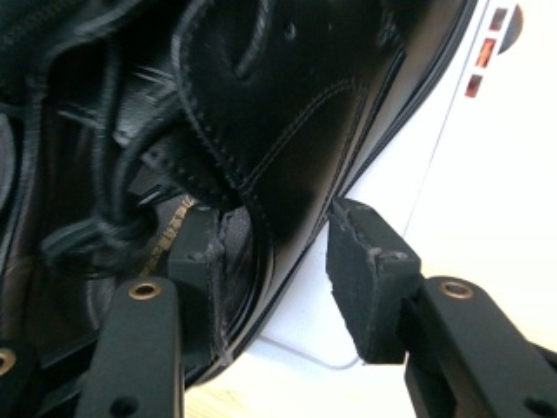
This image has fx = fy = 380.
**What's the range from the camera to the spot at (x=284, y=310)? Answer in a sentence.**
In this image, the depth of the spot at (x=284, y=310) is roughly 185 millimeters.

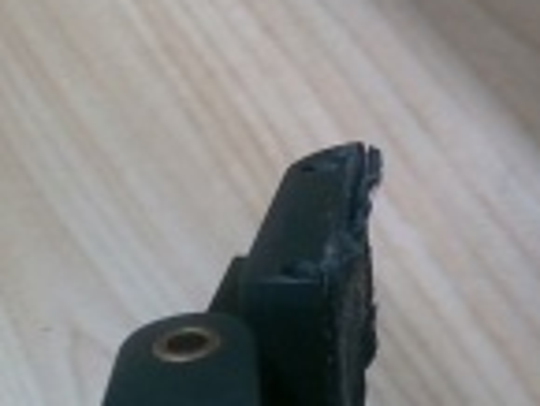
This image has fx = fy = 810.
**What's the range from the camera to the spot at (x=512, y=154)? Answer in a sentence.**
In this image, the depth of the spot at (x=512, y=154) is roughly 151 millimeters.

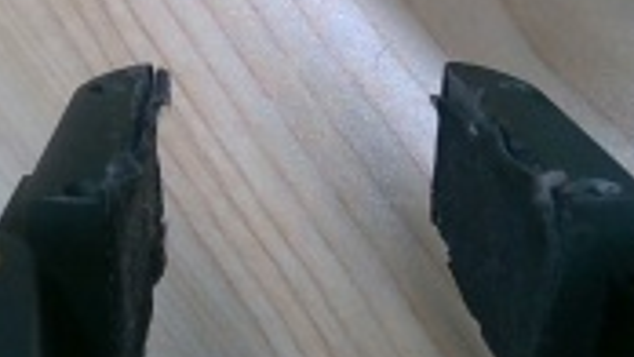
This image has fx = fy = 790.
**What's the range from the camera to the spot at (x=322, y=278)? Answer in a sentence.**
In this image, the depth of the spot at (x=322, y=278) is roughly 135 millimeters.

